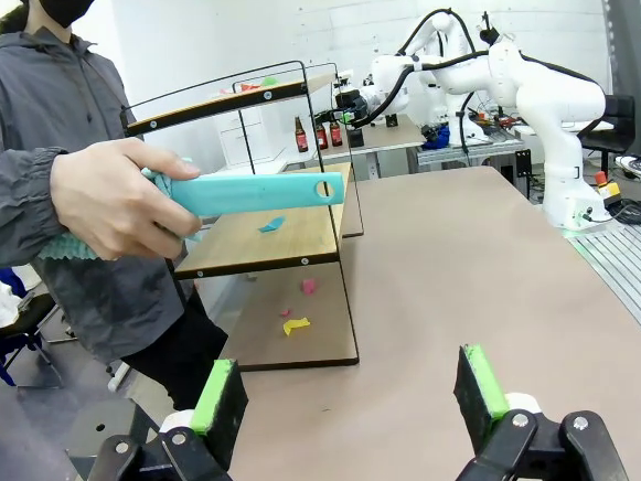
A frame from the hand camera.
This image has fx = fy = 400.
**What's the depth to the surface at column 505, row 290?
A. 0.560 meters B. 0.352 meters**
A

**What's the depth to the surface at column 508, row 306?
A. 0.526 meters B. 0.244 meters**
A

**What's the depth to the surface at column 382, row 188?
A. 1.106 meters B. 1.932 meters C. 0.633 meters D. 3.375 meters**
A

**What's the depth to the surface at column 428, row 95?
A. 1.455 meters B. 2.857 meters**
B

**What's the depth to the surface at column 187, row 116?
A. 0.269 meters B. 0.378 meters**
B

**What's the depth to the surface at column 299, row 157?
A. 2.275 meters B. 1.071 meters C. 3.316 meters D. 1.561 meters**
A

